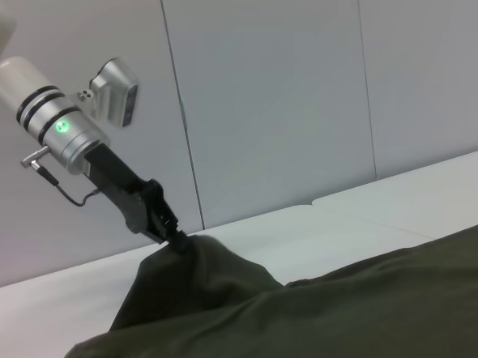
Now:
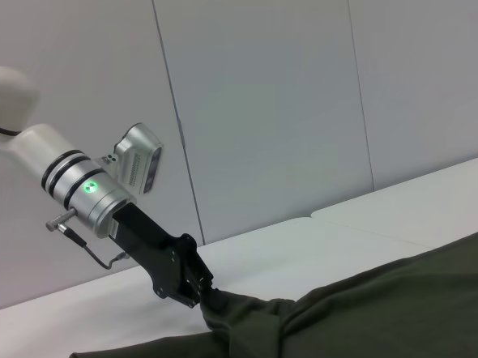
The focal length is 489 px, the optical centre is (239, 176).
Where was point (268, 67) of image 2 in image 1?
[274, 51]
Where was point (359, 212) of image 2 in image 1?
[360, 201]
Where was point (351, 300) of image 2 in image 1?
[349, 288]
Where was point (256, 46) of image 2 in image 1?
[262, 29]
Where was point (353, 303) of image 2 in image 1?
[352, 291]
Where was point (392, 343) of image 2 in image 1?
[390, 332]
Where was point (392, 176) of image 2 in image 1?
[395, 167]
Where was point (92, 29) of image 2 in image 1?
[96, 5]
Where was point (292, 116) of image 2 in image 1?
[297, 101]
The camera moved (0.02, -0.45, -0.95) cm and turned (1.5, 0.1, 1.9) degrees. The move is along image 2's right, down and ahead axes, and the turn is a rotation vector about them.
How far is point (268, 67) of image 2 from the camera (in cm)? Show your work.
Match in image 1: (274, 51)
Lens distortion: small
Without the rotation = (274, 51) rotated by (-1.5, -0.1, -1.9) degrees = (269, 63)
Disparity in y = 63 - 67 = -4 px, too small to triangulate
Depth by eye: about 94.6 cm
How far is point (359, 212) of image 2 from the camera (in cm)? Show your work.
Match in image 1: (360, 201)
Lens distortion: small
Without the rotation = (360, 201) rotated by (-1.5, -0.1, -1.9) degrees = (360, 210)
Disparity in y = 210 - 212 = -2 px, too small to triangulate
Depth by eye: about 93.4 cm
